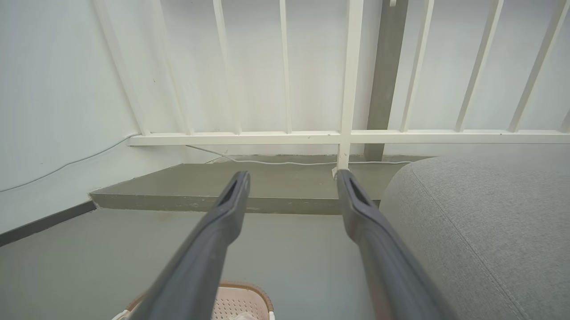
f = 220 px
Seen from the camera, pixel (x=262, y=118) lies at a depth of 105.5 centimeters.
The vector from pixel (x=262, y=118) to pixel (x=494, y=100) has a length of 90.5 centimeters.
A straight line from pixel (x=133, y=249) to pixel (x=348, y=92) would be 87.7 centimeters long.
